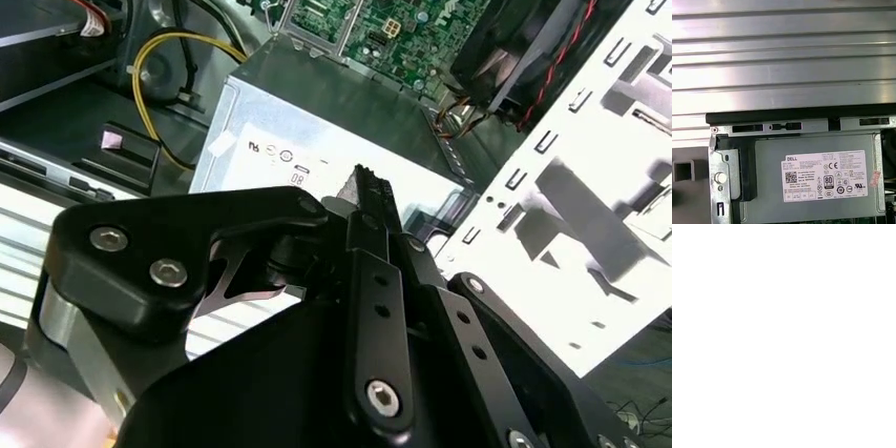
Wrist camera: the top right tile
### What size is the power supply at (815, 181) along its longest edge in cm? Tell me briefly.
I'd guess 11.4 cm.

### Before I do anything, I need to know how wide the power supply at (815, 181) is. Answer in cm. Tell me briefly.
Somewhere near 7.6 cm.

